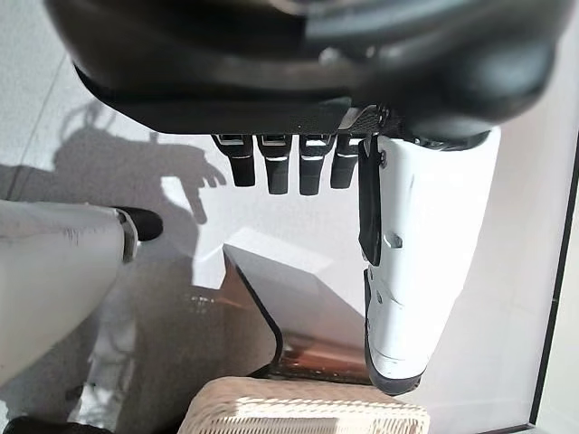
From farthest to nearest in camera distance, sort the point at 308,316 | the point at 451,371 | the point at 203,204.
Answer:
the point at 451,371 → the point at 203,204 → the point at 308,316

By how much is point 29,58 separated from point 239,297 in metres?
0.568

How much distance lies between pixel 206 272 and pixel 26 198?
1.079 feet

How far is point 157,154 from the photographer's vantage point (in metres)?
0.562

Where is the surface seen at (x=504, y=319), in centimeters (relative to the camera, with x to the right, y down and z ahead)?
(83.9, 43.9, 117.6)

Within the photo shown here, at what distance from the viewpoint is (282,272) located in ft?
2.038

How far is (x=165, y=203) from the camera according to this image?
576 mm

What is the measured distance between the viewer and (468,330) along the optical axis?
1066 mm

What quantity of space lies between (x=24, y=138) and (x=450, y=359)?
1.294m

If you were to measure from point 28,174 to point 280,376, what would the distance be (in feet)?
1.687

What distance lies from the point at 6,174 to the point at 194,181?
11.43 inches

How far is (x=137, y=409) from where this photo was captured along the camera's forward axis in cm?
57.8

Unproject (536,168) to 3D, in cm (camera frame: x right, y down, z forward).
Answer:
(103.6, -18.4, 125.5)

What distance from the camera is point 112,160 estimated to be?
0.531 m

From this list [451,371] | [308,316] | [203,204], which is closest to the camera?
[308,316]

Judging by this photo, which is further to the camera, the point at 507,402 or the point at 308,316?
the point at 507,402

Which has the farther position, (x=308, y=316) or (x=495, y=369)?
(x=495, y=369)

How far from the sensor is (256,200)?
2.163 feet

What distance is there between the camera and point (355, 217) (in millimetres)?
792

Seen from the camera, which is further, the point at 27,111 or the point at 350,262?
the point at 350,262

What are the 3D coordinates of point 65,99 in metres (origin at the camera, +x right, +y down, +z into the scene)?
(-0.392, -0.189, 0.494)

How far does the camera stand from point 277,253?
2.274ft

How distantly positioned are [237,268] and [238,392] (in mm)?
275
